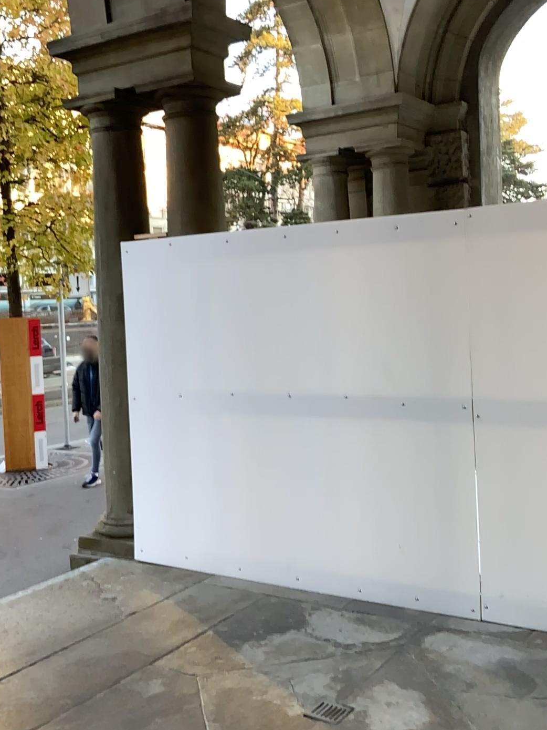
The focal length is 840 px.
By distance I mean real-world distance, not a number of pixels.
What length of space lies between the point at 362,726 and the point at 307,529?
5.40 ft

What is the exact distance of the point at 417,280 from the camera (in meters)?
4.37

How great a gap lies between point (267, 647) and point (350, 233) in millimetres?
2162

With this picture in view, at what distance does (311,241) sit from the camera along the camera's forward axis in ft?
15.4

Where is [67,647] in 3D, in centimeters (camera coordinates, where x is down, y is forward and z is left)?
(137, 425, 100)

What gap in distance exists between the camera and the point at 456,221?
4.22 metres

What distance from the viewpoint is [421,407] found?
443 centimetres

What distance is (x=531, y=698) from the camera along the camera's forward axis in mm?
3434

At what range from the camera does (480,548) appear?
430 centimetres

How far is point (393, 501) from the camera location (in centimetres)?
456

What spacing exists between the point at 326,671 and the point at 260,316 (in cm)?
202

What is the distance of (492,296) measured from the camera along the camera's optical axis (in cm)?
415

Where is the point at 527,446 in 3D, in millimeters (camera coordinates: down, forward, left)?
(402, 4125, -1258)

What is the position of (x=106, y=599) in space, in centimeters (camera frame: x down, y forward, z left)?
(132, 487, 94)

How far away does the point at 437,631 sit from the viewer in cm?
417
